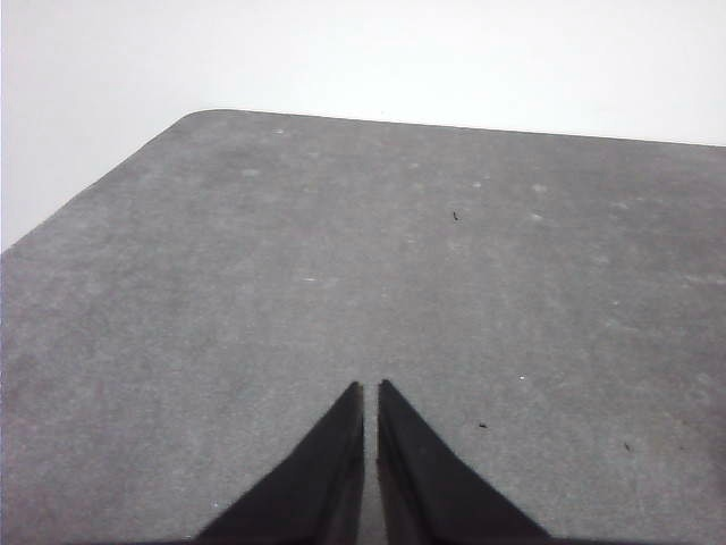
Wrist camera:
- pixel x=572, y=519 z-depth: 22.9 cm
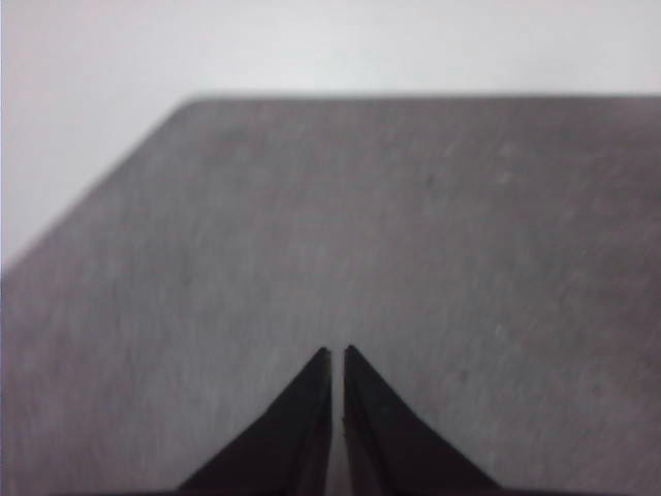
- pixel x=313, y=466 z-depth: 9.1 cm
